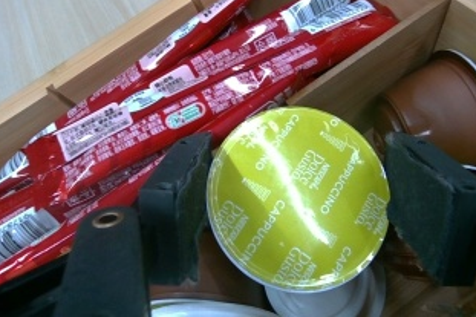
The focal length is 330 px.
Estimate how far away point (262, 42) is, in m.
0.131
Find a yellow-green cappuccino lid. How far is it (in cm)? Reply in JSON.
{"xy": [297, 201], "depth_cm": 8.2}
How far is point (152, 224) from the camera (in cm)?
6.5
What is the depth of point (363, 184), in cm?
8.5
